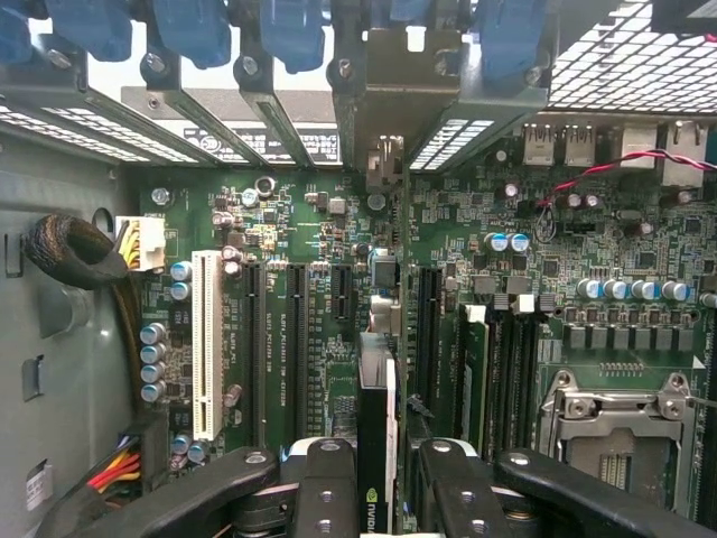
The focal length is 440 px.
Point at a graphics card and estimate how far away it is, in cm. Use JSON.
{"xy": [376, 419], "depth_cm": 12.9}
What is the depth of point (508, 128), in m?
0.120
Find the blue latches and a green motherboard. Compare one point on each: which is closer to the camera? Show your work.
Blue latches: at (296, 28), depth ≈ 8.2 cm
Green motherboard: at (315, 225), depth ≈ 20.6 cm
Comparison: 8.2 < 20.6
Closer to the camera: blue latches
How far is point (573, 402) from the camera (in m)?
0.209
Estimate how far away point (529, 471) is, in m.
0.095
